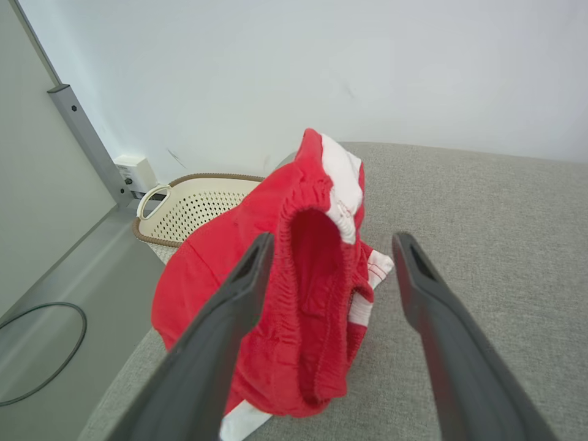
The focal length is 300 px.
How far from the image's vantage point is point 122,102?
0.610m

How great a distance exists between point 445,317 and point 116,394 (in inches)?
8.25

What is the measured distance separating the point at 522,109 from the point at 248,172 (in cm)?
48.9

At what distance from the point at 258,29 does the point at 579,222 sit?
465 mm

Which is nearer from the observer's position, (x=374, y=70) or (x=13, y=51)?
(x=374, y=70)

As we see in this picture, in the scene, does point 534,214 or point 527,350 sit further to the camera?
point 534,214

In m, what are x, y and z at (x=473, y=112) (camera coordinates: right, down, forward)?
(0.266, -0.161, 0.414)

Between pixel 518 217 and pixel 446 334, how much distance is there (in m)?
0.228

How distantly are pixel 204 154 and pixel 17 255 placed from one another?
0.394 meters

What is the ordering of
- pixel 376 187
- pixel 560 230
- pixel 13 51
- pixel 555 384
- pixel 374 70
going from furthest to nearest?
pixel 13 51 → pixel 374 70 → pixel 376 187 → pixel 560 230 → pixel 555 384

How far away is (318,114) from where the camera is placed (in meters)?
0.499

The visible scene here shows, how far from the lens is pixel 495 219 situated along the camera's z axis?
0.233m

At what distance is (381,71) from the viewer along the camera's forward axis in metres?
0.423

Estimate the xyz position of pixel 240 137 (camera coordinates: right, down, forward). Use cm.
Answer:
(-10.2, -15.8, 57.8)

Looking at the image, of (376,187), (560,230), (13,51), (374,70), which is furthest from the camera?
(13,51)

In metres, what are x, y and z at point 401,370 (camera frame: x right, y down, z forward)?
(0.059, 0.084, 0.163)

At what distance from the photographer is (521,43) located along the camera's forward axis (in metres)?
0.343

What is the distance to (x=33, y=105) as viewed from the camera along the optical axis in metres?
0.586

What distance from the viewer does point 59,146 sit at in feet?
2.105

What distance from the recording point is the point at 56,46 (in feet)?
1.877

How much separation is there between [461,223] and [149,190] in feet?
2.300

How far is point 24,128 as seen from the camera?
580mm

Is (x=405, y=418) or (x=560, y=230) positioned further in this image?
(x=560, y=230)
